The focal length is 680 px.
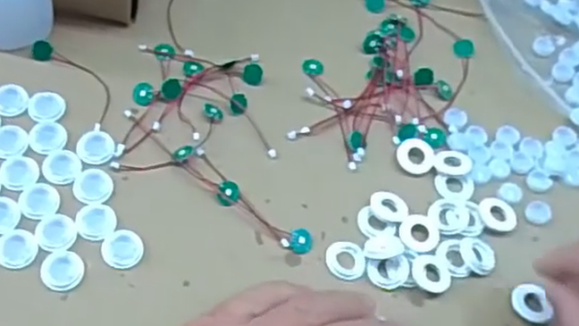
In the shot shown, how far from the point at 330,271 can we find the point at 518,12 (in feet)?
0.858

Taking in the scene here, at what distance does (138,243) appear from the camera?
38.3 centimetres

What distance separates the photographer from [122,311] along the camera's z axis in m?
0.368

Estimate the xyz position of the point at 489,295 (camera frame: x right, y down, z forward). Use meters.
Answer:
(0.112, 0.076, 0.412)

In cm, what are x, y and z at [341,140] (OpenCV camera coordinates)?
(3.2, -1.5, 45.0)

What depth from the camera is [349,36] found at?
0.501 m

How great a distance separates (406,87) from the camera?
478 mm

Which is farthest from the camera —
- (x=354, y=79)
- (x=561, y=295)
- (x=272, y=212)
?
(x=354, y=79)

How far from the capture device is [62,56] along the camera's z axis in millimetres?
436

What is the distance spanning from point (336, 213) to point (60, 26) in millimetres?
222

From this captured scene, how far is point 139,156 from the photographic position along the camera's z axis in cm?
41.4

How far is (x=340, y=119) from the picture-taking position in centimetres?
45.9

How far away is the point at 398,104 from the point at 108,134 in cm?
19.3

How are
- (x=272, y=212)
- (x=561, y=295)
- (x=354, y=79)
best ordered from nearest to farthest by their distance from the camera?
(x=561, y=295) → (x=272, y=212) → (x=354, y=79)

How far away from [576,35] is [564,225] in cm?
15.8

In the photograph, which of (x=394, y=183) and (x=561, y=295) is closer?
(x=561, y=295)

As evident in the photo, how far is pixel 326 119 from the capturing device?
1.499ft

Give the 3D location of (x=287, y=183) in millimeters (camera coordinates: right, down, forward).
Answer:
(-2, 13, 428)

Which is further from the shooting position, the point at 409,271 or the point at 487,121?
the point at 487,121

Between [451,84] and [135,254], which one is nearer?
[135,254]

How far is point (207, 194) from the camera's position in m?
0.407

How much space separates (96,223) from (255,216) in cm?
9.4

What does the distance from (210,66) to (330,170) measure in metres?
0.107
